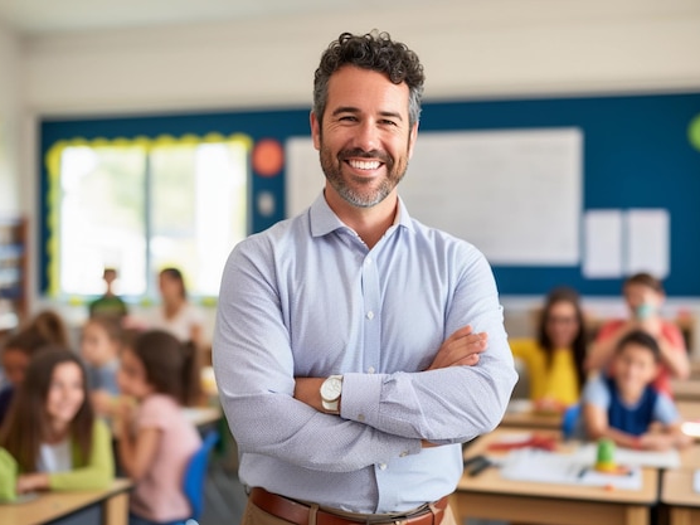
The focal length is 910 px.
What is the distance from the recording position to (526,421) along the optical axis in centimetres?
425

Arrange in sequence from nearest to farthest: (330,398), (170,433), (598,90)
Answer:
(330,398) < (170,433) < (598,90)

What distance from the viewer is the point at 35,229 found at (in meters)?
9.29

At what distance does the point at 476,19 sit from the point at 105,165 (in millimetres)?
3919

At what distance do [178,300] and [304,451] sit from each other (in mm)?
4938

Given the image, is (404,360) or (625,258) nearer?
(404,360)

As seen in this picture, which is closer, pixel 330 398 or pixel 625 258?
pixel 330 398

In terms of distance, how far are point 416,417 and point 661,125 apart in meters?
6.39

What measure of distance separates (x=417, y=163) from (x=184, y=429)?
4.69m

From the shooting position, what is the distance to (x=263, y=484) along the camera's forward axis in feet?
5.77

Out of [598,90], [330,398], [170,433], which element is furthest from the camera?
[598,90]

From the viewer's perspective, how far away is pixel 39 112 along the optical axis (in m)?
9.20

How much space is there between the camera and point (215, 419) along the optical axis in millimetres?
4378

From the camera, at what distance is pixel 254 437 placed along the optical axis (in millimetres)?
1650

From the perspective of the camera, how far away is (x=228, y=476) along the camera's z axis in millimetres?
5966

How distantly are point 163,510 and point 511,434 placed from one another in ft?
4.80

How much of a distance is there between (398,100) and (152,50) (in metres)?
7.47

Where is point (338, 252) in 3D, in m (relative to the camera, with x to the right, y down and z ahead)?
(-0.02, -0.02, 1.80)

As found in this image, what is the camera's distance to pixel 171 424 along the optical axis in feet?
11.7

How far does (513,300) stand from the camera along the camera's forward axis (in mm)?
7708

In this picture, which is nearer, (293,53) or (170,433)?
(170,433)

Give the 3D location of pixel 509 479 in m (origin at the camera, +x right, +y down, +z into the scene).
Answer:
(0.54, 0.74, 3.10)

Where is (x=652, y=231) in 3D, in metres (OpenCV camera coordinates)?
(2.47, -0.26, 7.43)
